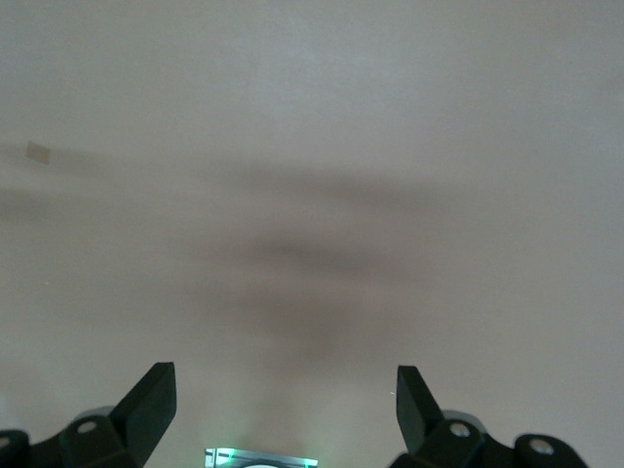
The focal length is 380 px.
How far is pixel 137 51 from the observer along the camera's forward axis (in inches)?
18.02

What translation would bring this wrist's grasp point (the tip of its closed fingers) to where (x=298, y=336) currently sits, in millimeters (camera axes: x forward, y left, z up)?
(413, 13, -95)

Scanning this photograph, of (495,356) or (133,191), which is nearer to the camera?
(133,191)

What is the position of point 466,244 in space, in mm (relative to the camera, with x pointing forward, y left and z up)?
(527, -213, -12)

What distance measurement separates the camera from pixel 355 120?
1.571ft

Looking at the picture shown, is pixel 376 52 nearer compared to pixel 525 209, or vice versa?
pixel 376 52

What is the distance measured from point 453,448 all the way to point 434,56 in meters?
0.46

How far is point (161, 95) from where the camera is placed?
0.47 m

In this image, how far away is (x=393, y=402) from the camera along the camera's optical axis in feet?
2.01

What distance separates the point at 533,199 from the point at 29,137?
2.216ft

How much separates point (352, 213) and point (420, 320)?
7.75 inches

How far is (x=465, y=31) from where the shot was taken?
44.5 cm

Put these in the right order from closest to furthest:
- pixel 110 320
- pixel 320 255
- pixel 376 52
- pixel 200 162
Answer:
pixel 376 52 < pixel 200 162 < pixel 320 255 < pixel 110 320

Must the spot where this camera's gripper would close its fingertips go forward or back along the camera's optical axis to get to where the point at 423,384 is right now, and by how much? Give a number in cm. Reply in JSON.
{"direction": "back", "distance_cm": 3.5}

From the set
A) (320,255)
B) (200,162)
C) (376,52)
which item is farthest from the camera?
(320,255)

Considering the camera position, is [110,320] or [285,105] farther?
[110,320]

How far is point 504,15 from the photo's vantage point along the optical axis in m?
0.44

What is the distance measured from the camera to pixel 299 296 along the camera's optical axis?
556mm

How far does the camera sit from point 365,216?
517mm

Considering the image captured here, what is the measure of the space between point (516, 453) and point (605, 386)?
672 millimetres

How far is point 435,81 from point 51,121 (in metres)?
0.49

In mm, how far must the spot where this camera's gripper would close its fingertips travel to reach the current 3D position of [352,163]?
371

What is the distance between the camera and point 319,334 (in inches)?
22.63

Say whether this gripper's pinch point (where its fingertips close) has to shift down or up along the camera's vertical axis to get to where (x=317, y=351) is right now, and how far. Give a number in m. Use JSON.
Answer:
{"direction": "down", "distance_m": 0.120}

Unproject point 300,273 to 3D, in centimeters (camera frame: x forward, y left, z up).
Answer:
(54.5, 2.0, -5.5)

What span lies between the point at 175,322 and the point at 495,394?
20.51 inches

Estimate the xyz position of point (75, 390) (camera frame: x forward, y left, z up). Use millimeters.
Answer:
(615, 394, -255)
